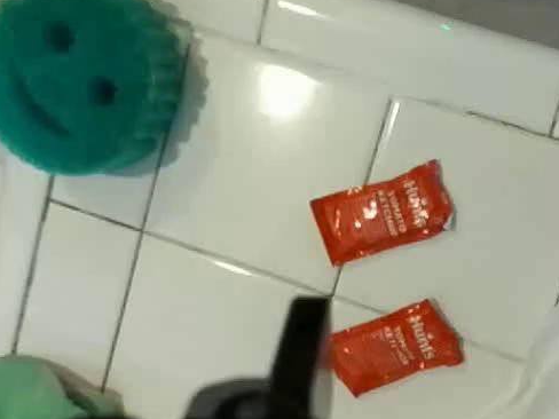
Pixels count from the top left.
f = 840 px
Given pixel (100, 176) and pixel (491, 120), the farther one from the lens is pixel (100, 176).
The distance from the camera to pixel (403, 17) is 42 centimetres.
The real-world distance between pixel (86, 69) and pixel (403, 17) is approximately 16 centimetres.
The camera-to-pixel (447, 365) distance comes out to 43 centimetres.
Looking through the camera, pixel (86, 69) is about 44 centimetres away.
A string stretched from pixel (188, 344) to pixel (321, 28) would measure 19 centimetres.
